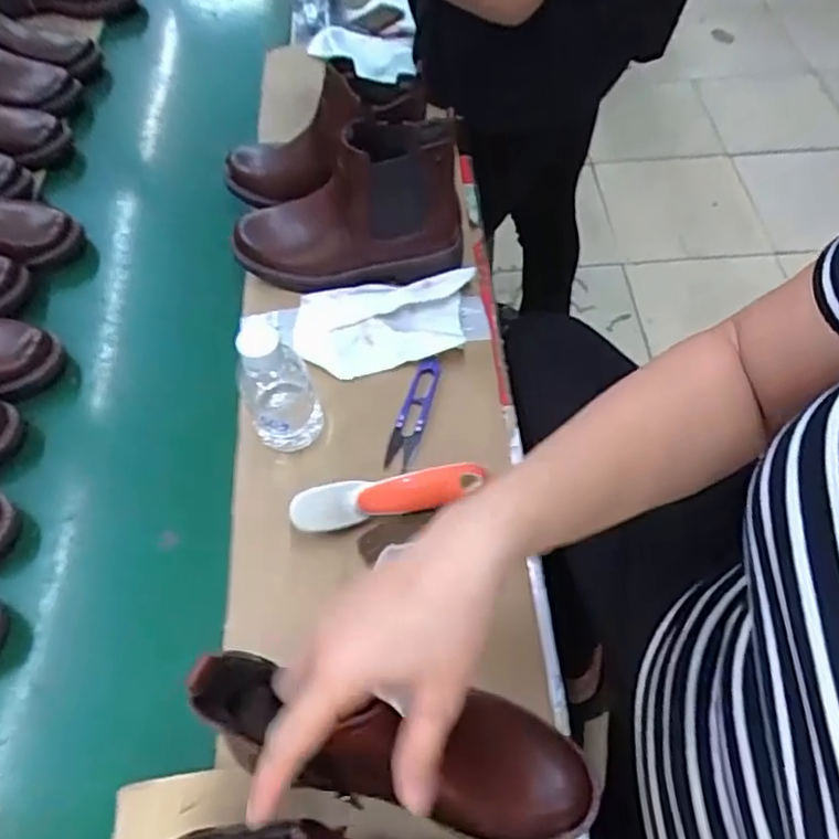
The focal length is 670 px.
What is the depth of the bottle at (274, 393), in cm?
54.7
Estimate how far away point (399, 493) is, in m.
0.540
